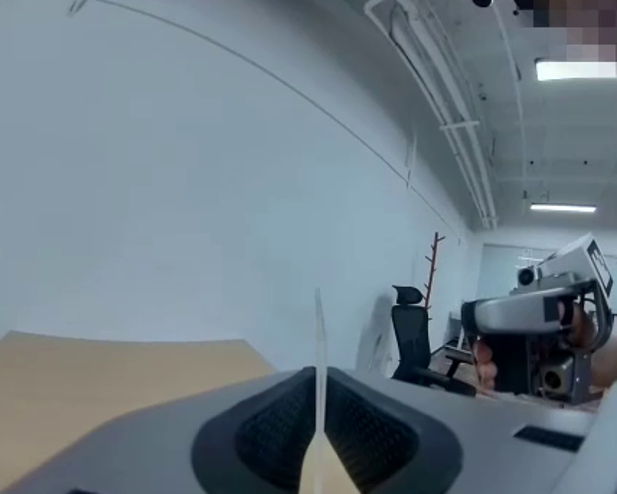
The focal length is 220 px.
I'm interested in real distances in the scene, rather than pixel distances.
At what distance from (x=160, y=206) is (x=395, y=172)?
173.7 centimetres

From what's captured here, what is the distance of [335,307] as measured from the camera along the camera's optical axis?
1.38 meters

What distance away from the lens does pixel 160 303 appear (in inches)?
29.38

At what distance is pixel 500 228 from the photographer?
12.243 feet

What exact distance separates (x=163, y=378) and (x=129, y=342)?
282 millimetres

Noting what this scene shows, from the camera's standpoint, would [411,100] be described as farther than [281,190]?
Yes

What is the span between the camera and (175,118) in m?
0.73

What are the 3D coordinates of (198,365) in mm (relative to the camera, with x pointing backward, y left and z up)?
(-659, 391, -411)

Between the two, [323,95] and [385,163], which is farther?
[385,163]

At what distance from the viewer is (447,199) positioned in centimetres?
278.2

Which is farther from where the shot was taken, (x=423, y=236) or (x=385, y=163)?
(x=423, y=236)

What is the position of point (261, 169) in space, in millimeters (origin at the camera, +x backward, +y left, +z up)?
(-989, 220, 367)

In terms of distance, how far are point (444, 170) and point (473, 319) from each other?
3.30 metres

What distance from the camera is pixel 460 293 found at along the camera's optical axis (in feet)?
12.64

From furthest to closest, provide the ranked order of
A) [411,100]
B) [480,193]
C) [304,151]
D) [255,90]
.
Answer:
[480,193], [411,100], [304,151], [255,90]

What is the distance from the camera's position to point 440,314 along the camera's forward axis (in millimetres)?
3000

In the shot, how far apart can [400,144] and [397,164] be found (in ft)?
0.72

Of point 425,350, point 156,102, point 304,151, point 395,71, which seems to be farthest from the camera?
point 395,71

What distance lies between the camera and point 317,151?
1200 mm

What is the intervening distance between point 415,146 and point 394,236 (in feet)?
3.46

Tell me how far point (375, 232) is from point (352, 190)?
398mm

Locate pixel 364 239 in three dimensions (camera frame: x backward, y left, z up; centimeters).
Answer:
(-152.5, -39.6, 5.3)

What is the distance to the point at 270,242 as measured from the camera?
41.35 inches
